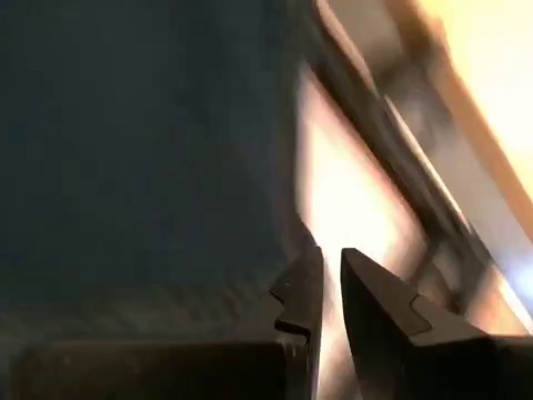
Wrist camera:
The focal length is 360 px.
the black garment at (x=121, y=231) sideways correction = 9.5 cm to the left
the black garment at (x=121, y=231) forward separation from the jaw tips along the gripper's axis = 6.3 cm
